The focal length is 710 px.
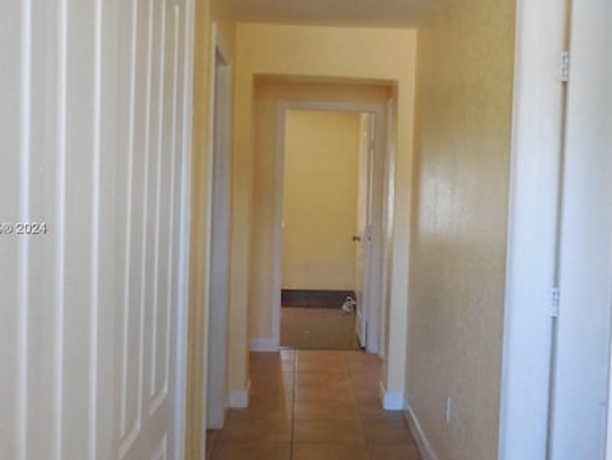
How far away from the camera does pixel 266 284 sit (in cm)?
605

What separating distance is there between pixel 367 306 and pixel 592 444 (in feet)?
13.4

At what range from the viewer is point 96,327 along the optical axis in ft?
4.12

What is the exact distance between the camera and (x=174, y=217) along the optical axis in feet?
6.82

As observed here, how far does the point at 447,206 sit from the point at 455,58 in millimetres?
695

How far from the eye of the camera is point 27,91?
924 mm

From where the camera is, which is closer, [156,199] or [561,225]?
[156,199]

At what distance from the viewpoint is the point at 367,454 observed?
3921mm

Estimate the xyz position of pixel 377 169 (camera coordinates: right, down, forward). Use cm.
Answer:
(61, -51, 600)

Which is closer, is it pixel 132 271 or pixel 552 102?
pixel 132 271

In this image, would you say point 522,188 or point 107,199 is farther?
point 522,188

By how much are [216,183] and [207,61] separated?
130cm

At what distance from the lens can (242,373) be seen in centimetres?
473

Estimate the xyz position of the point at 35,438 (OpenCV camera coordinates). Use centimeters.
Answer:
(-37, 29, 100)

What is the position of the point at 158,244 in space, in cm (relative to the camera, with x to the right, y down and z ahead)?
(-37, 4, 181)

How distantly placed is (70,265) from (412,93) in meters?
3.72

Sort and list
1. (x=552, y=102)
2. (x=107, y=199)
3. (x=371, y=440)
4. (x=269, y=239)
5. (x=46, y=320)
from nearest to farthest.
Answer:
(x=46, y=320) < (x=107, y=199) < (x=552, y=102) < (x=371, y=440) < (x=269, y=239)

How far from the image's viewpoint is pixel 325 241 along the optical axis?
894 centimetres

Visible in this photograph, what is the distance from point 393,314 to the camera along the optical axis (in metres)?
4.63

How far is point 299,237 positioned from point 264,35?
4638mm

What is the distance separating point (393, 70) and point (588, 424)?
285 centimetres

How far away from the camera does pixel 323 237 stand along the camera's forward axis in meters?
8.93

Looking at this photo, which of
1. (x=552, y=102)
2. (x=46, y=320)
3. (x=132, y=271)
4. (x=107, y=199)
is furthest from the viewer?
(x=552, y=102)
